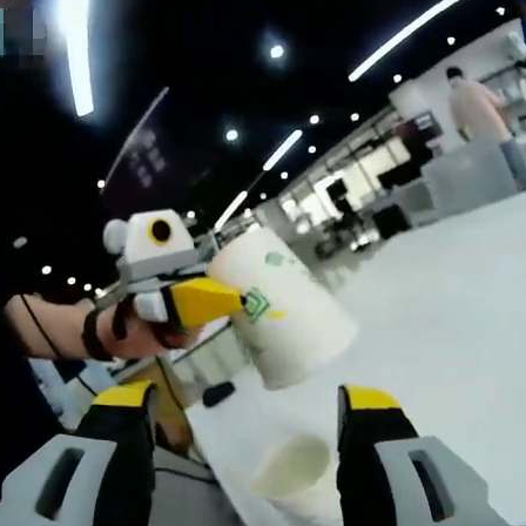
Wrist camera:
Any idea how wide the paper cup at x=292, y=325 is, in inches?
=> 2in wide.
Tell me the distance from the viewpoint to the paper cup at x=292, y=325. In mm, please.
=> Maybe 121mm.
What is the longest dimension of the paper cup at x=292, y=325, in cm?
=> I'd say 8cm.
